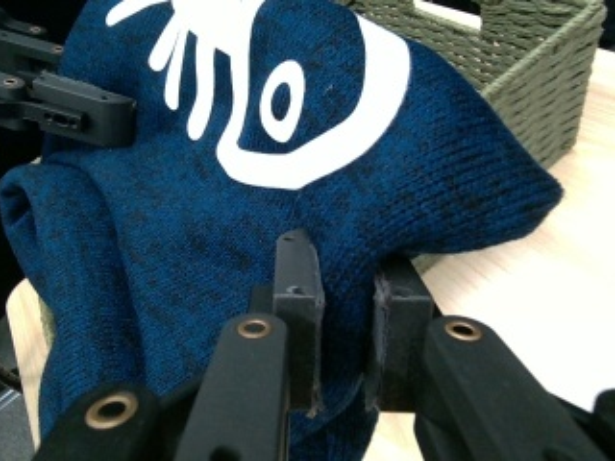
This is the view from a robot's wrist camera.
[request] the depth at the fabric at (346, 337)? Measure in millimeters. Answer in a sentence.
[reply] The depth of the fabric at (346, 337) is 84 mm.
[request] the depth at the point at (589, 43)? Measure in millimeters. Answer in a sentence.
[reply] The depth of the point at (589, 43) is 267 mm.
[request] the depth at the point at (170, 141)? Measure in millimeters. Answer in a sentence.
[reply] The depth of the point at (170, 141) is 166 mm.
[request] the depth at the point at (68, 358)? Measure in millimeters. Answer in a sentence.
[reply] The depth of the point at (68, 358) is 96 mm.
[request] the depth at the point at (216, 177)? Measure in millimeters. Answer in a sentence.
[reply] The depth of the point at (216, 177) is 125 mm.
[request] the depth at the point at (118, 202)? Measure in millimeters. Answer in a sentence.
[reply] The depth of the point at (118, 202) is 167 mm.
